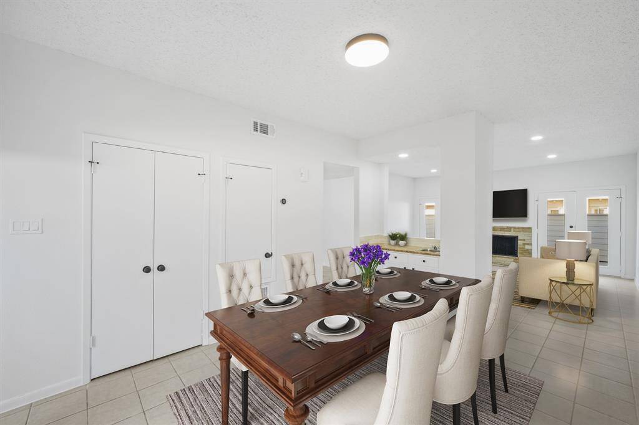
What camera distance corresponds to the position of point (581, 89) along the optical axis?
9.18 ft

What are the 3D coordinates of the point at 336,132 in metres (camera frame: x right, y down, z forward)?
(0.28, -1.29, 4.43)

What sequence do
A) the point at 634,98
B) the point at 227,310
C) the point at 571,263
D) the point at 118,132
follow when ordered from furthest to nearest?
the point at 571,263, the point at 634,98, the point at 118,132, the point at 227,310

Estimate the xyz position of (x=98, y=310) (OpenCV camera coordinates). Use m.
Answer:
(-1.92, 0.86, 2.41)

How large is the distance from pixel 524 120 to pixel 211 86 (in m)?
3.96

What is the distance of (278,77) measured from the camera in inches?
105

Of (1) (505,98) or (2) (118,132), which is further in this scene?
(1) (505,98)

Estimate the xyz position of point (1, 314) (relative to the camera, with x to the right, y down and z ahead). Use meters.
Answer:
(-2.30, 0.74, 2.00)

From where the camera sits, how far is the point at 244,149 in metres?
3.36

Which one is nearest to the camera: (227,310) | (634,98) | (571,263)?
(227,310)

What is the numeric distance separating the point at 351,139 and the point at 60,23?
3.71 metres

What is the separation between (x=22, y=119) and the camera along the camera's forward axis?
209cm

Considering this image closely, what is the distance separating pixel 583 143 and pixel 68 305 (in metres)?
7.47

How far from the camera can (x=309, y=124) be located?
405 cm

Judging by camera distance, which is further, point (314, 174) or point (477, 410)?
point (314, 174)

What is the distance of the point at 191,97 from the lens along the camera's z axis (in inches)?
117

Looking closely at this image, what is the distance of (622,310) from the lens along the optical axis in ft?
13.3

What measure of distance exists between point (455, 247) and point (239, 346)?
2971 millimetres

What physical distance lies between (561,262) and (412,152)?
8.84 feet

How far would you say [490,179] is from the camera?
386 cm

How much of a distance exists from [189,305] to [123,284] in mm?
661

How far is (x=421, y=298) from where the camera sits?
6.88ft

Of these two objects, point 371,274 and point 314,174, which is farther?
point 314,174
